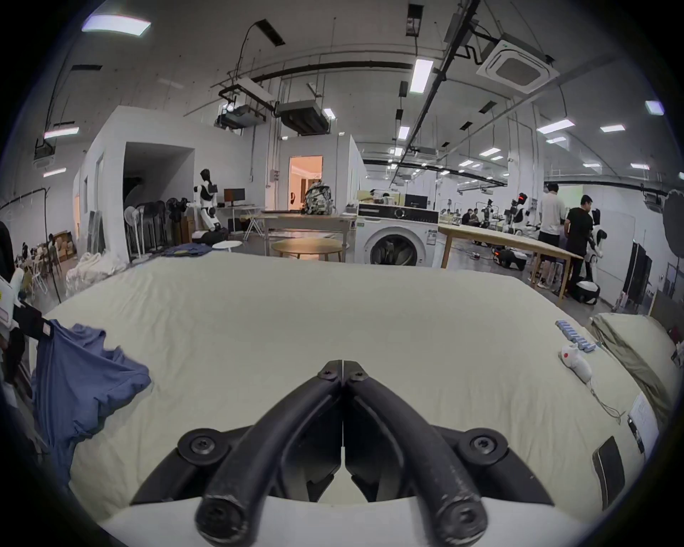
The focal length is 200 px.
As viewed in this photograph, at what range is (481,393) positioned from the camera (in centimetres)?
25.6

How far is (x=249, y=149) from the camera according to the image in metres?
5.13

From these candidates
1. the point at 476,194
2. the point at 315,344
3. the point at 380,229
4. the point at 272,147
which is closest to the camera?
the point at 315,344

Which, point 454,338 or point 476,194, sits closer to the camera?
point 454,338

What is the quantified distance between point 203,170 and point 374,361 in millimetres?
4230

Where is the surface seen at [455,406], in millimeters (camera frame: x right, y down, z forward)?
(180, 211, 242)

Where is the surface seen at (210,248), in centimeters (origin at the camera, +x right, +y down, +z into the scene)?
(-78.2, -14.7, 103.4)

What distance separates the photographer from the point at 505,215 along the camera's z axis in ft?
12.92

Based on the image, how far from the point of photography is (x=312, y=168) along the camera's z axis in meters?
6.27

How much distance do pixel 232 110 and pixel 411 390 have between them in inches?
255.05

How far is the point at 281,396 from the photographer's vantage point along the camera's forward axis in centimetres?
26.8

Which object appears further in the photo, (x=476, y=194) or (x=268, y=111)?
(x=476, y=194)

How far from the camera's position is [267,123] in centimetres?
483.6

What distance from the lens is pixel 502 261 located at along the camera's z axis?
10.357ft

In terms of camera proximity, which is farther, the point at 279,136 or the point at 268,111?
the point at 279,136

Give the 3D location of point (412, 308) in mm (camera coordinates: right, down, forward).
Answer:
(202, 99, 551)

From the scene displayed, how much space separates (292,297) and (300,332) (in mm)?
177

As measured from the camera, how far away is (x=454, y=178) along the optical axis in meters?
6.85

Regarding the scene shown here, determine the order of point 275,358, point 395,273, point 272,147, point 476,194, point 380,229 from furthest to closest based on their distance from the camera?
point 476,194 → point 272,147 → point 380,229 → point 395,273 → point 275,358

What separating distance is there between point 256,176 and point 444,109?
7445 mm

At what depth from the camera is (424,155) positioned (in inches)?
280.12

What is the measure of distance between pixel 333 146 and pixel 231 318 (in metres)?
6.53

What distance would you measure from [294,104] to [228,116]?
6.092ft
